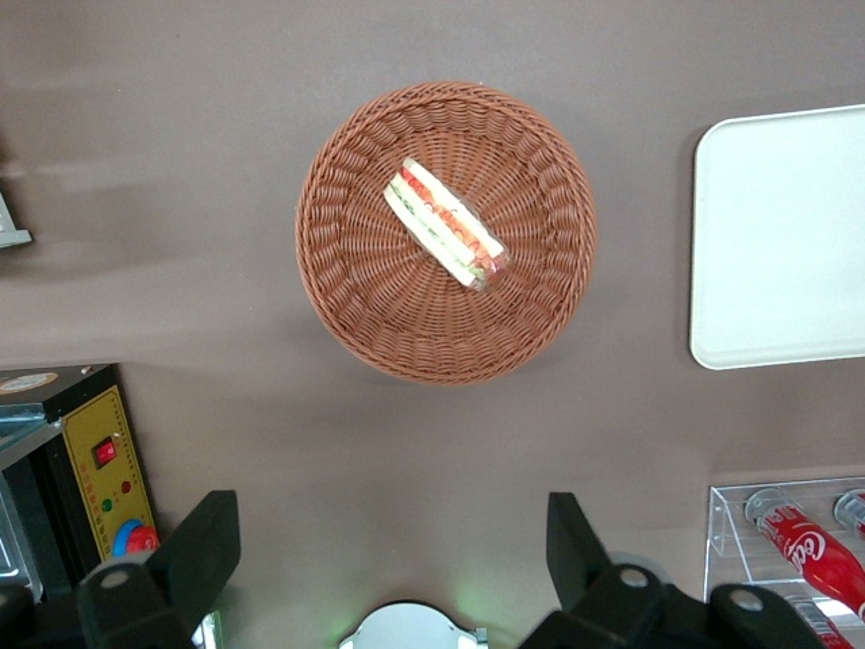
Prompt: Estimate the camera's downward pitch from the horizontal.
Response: 75 deg.

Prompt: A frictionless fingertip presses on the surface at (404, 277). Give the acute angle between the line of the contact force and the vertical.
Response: 1 deg.

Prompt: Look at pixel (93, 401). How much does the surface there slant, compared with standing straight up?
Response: 2 deg.

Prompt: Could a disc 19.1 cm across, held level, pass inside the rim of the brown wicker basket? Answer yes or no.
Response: Yes.

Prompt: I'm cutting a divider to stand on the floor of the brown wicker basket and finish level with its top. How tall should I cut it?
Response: 4.7 cm.

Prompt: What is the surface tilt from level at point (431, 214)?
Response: 40 deg.

